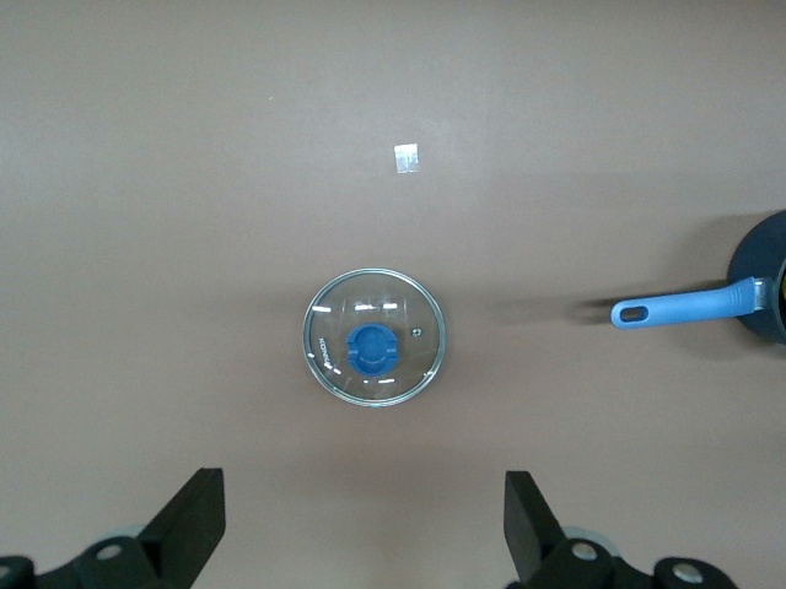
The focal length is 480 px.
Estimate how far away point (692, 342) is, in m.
0.573
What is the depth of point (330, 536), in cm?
63.1
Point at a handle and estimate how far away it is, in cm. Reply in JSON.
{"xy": [735, 300], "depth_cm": 47.3}
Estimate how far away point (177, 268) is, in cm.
56.0
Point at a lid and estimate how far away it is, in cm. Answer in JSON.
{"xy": [375, 325], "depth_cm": 53.2}
